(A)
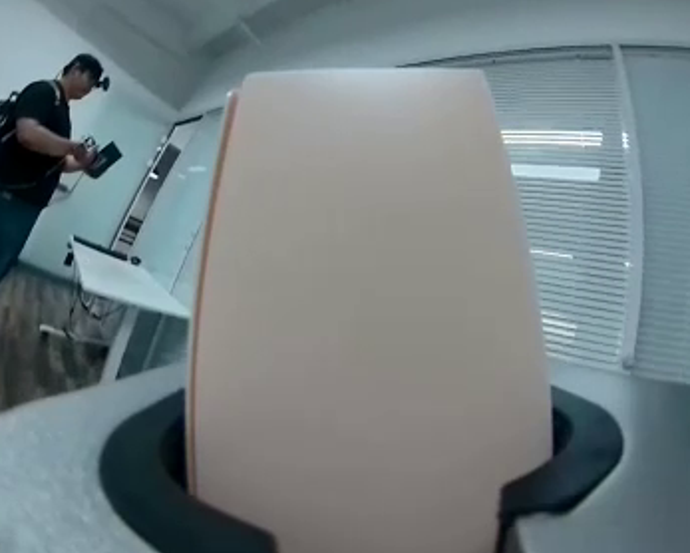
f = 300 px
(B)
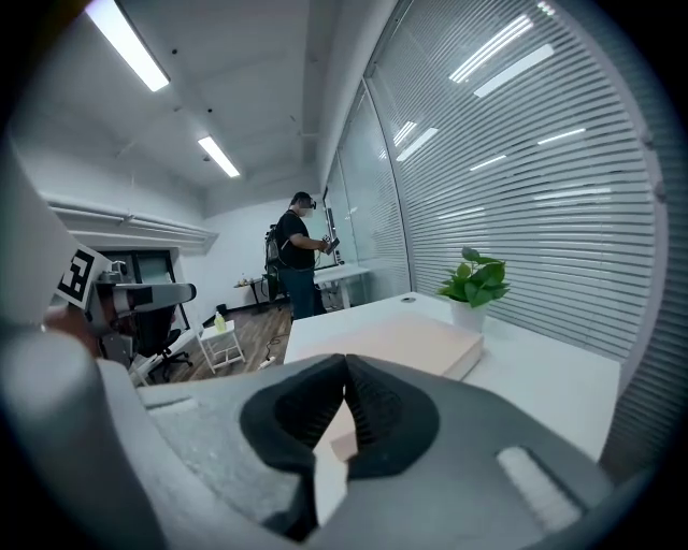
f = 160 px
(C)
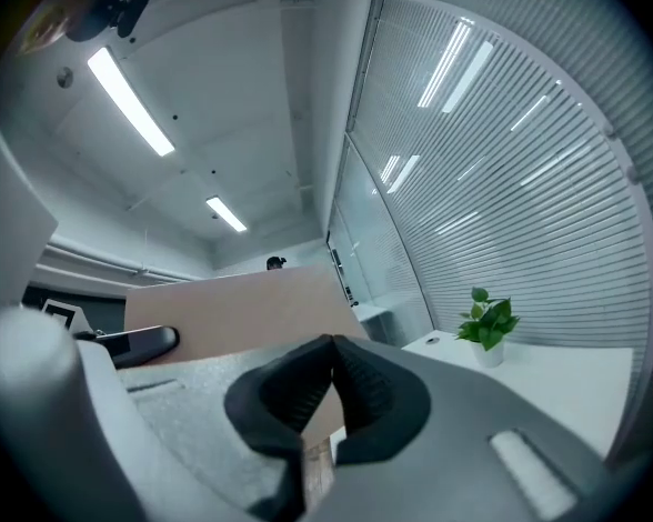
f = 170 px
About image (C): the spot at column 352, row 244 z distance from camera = 2.27 m.
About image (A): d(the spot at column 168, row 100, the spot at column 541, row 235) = 4.42 m.
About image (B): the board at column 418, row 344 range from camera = 0.29 m.
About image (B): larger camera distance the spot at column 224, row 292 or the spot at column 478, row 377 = The spot at column 224, row 292.
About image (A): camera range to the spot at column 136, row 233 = 3.40 m.
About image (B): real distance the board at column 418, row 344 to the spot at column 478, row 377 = 0.14 m.
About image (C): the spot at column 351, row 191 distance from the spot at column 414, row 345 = 1.57 m.
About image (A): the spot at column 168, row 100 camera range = 3.24 m.
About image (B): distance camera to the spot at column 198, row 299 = 3.11 m.
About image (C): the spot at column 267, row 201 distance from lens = 3.72 m.
